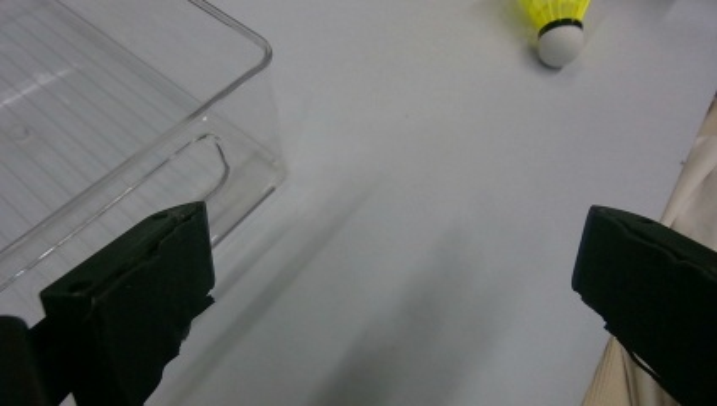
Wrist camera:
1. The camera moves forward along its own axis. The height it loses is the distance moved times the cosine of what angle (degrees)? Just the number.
28
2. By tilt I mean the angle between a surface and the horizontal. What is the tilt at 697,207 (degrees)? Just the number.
24
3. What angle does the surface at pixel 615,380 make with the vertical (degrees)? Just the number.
88
